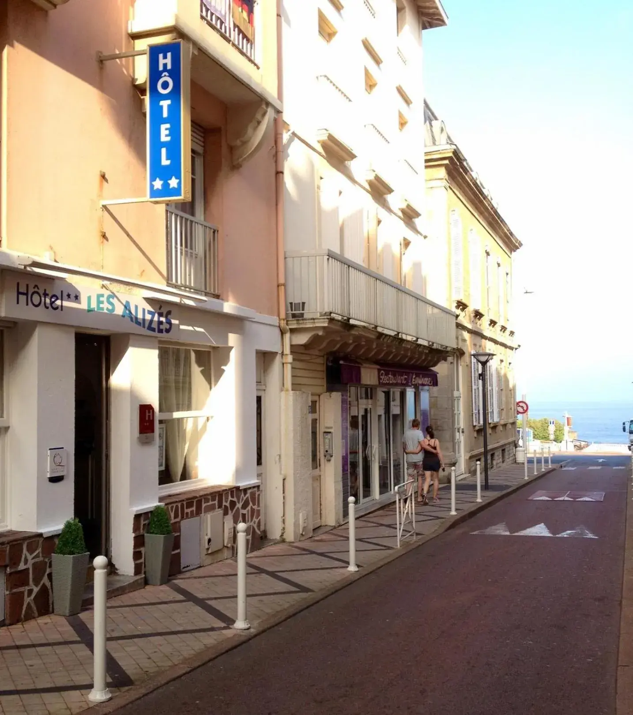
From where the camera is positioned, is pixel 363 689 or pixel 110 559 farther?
pixel 110 559

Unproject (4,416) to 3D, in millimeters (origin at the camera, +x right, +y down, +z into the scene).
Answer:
(-2820, 532, 7438)

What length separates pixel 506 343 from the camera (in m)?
35.9

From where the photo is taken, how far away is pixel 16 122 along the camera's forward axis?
7277mm

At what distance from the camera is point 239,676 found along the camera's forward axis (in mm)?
5902

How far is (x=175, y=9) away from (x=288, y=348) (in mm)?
5207

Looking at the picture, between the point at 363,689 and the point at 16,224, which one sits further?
the point at 16,224

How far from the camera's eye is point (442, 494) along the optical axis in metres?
19.9

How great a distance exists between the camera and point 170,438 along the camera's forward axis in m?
10.1

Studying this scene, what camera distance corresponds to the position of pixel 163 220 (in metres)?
9.45

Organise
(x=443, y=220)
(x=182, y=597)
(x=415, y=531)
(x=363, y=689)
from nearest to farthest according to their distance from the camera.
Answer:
1. (x=363, y=689)
2. (x=182, y=597)
3. (x=415, y=531)
4. (x=443, y=220)

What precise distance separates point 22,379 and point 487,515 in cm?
1123

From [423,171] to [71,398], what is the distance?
1617 centimetres

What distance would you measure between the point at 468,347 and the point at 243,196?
16763mm

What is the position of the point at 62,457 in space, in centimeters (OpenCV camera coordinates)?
(-237, 93, 766)

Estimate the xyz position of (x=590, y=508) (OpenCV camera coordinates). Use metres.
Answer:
(5.84, 3.21, 17.53)

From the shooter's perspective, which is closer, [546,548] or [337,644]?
[337,644]

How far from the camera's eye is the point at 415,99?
21.6 meters

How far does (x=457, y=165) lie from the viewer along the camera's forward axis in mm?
25047

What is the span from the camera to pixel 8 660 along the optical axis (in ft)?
19.9

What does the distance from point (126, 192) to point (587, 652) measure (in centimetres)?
628

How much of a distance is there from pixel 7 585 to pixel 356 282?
839cm

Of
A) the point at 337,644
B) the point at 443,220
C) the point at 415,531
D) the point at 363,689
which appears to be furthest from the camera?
the point at 443,220
